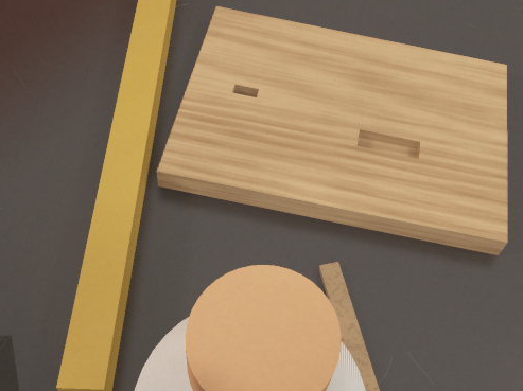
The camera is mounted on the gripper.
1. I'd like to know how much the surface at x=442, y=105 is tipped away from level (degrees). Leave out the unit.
0
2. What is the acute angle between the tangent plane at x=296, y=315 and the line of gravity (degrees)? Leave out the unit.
90
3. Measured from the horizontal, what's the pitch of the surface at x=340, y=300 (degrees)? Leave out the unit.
0
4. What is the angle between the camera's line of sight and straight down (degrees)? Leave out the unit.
32
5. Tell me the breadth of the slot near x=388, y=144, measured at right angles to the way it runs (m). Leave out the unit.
0.01
